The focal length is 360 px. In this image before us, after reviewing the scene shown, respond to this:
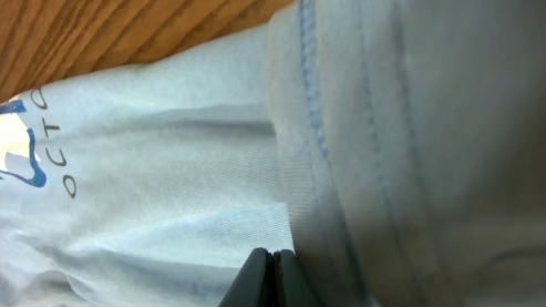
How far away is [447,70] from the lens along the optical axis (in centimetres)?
9.0

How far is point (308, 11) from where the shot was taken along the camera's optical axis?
10.3 centimetres

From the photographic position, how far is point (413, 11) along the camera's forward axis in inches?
3.47

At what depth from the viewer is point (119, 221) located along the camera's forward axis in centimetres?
18.1

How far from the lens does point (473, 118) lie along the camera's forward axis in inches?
3.62

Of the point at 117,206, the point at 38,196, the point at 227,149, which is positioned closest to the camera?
the point at 227,149

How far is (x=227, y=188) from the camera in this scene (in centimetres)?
13.5

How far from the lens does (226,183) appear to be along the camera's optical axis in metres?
0.134

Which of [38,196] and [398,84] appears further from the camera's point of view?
[38,196]

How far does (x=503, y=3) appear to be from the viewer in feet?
0.266

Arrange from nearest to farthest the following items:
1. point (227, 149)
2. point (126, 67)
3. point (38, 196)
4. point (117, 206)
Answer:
point (227, 149) < point (126, 67) < point (117, 206) < point (38, 196)

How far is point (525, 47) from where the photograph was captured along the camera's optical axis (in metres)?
0.082

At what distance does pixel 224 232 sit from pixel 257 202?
0.088ft

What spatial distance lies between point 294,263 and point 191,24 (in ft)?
0.307

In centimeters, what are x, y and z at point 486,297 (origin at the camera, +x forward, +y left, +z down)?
(10.9, -6.4, 4.3)

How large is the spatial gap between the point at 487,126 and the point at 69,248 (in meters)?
0.238

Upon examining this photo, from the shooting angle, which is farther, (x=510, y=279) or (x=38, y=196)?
(x=38, y=196)

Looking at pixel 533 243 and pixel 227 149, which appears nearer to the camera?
pixel 533 243

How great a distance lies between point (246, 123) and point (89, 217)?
0.127m

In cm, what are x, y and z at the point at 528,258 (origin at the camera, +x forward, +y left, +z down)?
(9.9, -7.0, 2.9)

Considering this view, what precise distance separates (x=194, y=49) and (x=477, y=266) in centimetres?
11.6

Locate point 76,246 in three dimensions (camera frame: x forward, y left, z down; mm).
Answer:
(220, 119, 56)

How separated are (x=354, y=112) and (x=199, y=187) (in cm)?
7.0
